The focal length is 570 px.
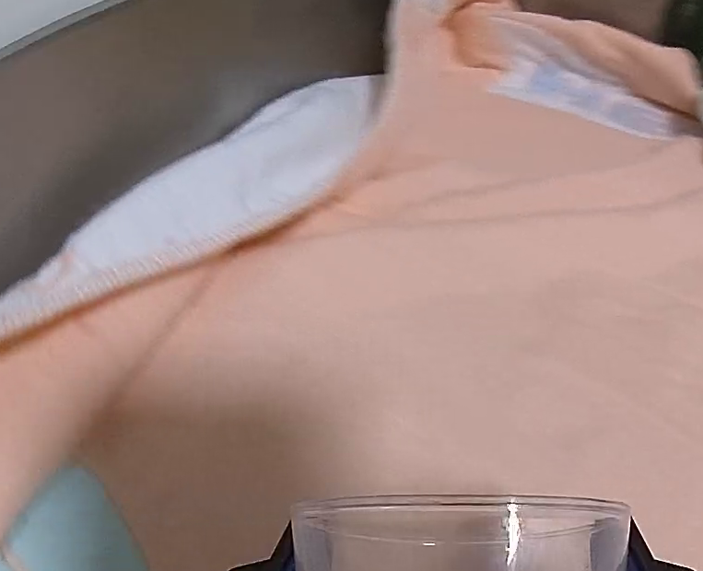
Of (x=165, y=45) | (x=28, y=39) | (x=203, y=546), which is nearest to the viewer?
(x=203, y=546)

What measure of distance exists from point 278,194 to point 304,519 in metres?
0.172

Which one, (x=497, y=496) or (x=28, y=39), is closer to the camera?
(x=497, y=496)

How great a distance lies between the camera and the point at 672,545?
14.2 centimetres

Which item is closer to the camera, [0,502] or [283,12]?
[0,502]

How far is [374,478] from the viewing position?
0.170 metres

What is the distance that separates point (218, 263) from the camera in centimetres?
23.7

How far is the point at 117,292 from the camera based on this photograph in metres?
0.202

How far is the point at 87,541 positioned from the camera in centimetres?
15.8

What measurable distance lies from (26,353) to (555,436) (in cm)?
19.1

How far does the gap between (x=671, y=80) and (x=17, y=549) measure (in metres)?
0.463

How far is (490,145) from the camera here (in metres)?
0.323

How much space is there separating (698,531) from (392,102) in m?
0.246

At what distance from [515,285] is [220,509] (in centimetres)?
14.6

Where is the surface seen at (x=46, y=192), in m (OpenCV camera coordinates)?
(-0.129, -0.043, 0.213)

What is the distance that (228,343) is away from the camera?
21.3cm

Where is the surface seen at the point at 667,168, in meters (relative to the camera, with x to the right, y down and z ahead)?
(0.182, -0.075, 0.295)

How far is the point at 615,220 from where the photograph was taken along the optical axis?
10.25 inches

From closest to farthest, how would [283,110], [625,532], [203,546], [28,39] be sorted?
[625,532] < [203,546] < [28,39] < [283,110]

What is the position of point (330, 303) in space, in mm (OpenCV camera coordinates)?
(-8, 7, 223)

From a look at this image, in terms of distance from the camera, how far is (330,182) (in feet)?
0.832

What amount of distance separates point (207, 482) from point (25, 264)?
12.5 centimetres
